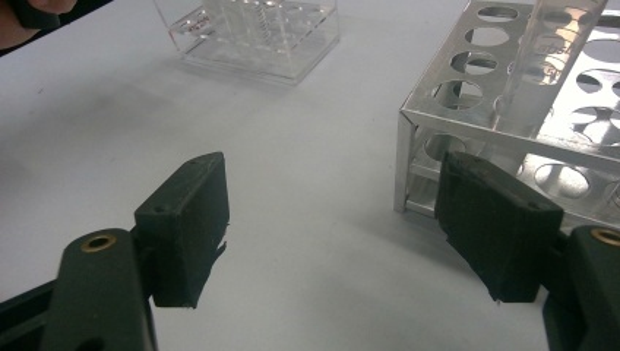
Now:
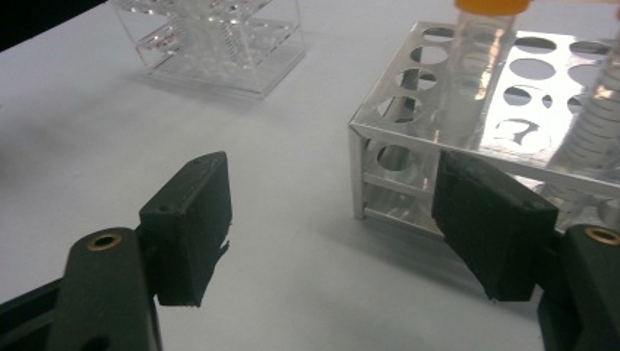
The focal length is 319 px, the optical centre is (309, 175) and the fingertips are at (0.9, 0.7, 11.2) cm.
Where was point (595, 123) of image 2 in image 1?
out of view
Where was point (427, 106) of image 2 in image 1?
[488, 91]
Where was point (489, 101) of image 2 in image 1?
[562, 86]
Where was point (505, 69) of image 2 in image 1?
[582, 51]
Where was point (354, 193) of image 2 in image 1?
[397, 185]
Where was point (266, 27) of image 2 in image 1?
[301, 10]
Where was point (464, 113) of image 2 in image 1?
[534, 99]
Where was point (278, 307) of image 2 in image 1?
[313, 300]
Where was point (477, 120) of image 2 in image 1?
[550, 107]
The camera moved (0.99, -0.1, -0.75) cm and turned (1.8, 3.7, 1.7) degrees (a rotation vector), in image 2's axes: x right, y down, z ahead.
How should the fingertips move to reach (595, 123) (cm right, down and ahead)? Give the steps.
In image 1: out of view, so can't triangulate
Depth by eye ≈ 9.9 cm
Right of the camera = (x − centre x) × depth ÷ focal length = (595 − 309) × 9.9 ÷ 319 = 8.9 cm
Down from the camera = (y − centre y) × depth ÷ focal length = (123 − 175) × 9.9 ÷ 319 = -1.6 cm
From the fingertips = (right, down, depth) − fingertips = (8.9, -1.6, 9.9) − (0.9, 0.7, 11.2) = (8.0, -2.3, -1.3) cm
Would the fingertips close on that exact spot? no
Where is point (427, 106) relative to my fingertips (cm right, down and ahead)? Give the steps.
In image 1: (488, 91)
Lens distortion: small
With the camera's turn undone = (488, 91) rotated by (-1.8, -3.7, -1.7) degrees = (458, 99)
Disparity in x = 458 − 427 = 31 px
Pixels from centre = 458 − 309 = 149 px
Depth = (focal length × move right − pixels from centre × move ahead) ÷ disparity = (319 × 0.99 − 149 × (-0.75)) ÷ 31 = (315.81 − (-111.75)) ÷ 31 = 427.56 ÷ 31 = 13.8 cm
Right of the camera = (x − centre x) × depth ÷ focal length = (427 − 309) × 13.8 ÷ 319 = 5.1 cm
Down from the camera = (y − centre y) × depth ÷ focal length = (106 − 175) × 13.8 ÷ 319 = -3.0 cm
From the fingertips = (right, down, depth) − fingertips = (5.1, -3.0, 13.8) − (0.9, 0.7, 11.2) = (4.2, -3.7, 2.6) cm
Would the fingertips close on that exact spot? no
